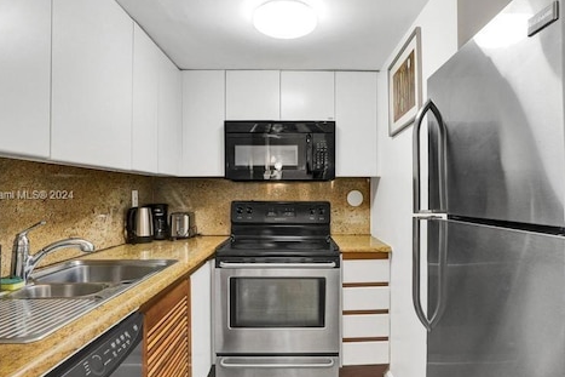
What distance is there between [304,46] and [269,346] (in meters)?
1.85

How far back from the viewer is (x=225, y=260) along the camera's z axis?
8.23 feet

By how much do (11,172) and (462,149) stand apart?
1.70 m

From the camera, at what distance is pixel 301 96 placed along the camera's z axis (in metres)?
2.91

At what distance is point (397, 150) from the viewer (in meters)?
2.37

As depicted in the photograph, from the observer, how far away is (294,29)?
6.50 feet

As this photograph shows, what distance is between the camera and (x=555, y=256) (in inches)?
26.5

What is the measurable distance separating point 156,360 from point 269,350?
1.03 meters

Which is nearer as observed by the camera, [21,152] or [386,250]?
[21,152]

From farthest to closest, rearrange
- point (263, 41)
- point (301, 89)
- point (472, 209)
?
point (301, 89)
point (263, 41)
point (472, 209)

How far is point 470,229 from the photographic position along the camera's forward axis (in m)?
0.99

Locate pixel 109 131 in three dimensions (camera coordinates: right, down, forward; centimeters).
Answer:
(-76, -25, 180)

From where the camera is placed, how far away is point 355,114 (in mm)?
2927

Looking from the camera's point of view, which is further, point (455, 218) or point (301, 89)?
point (301, 89)

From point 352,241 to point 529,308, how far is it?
2.09m

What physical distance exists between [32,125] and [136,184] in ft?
5.62

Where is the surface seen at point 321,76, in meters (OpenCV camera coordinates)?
(0.29, -0.81, 2.92)

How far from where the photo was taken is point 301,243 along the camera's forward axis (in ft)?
9.93

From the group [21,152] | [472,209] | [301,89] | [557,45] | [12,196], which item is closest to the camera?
[557,45]

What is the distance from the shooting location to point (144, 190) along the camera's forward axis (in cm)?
309

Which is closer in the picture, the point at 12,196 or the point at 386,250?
the point at 12,196

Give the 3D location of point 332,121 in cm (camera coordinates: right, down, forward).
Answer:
(36, -48, 287)

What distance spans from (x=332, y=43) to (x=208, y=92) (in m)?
1.02
